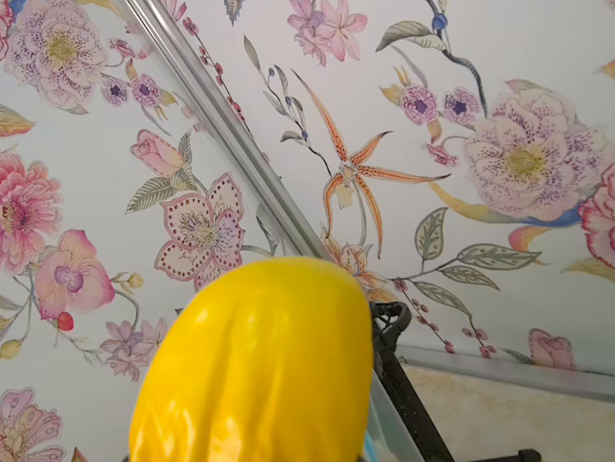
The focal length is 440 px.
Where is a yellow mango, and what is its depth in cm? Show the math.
Pixel: (252, 406)
Opposite edges: (130, 453), (360, 453)
Span in pixels = 360 - 130 = 230 px
True span ≈ 4.0 cm
Distance = focal length * true span / span in pixels = 440 * 4.0 / 230 = 7.7 cm
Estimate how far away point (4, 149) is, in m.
0.53
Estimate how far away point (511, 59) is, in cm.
33.9
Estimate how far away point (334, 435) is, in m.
0.08
